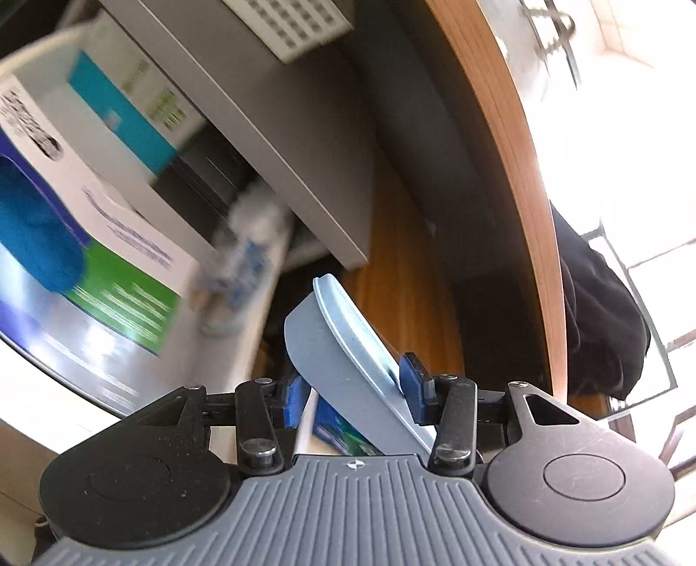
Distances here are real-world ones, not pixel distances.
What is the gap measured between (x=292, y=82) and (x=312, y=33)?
0.057m

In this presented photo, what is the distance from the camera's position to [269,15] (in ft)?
0.743

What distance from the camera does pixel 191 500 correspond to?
0.146ft

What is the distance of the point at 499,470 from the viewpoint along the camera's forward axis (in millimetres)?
54

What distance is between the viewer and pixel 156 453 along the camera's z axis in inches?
2.16

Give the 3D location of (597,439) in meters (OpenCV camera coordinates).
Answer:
(0.060, 0.037, 0.055)

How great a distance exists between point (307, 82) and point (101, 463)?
1.245 ft

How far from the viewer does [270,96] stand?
0.781 feet

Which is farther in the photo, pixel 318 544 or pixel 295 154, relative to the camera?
pixel 295 154

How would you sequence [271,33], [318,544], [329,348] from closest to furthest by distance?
[318,544] → [329,348] → [271,33]

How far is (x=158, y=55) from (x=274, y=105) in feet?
0.364

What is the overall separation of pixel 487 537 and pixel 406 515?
15 millimetres

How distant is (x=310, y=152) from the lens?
269 millimetres

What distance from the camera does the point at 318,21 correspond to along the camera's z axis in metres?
0.236

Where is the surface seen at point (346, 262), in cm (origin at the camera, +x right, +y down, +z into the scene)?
(-0.4, -2.4, 31.6)

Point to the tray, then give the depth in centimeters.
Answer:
(343, 365), 12.1 centimeters

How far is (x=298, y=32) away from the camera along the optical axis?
245 millimetres

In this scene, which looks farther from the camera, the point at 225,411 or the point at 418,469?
the point at 225,411
